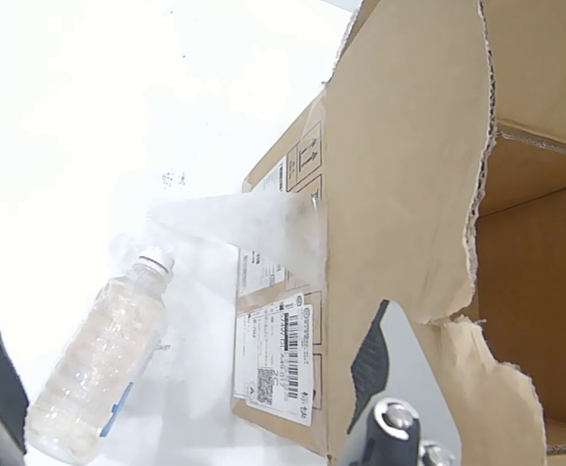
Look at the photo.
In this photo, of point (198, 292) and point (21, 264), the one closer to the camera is point (21, 264).
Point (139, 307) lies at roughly 12.2 inches from the camera.
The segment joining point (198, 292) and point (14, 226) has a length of 7.1 inches.
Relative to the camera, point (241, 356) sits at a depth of 13.6 inches.
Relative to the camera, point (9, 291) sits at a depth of 11.5 inches.
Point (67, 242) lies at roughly 12.8 inches from the camera.
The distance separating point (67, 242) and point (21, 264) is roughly 1.8 inches.
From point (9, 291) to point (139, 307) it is 4.6 inches.
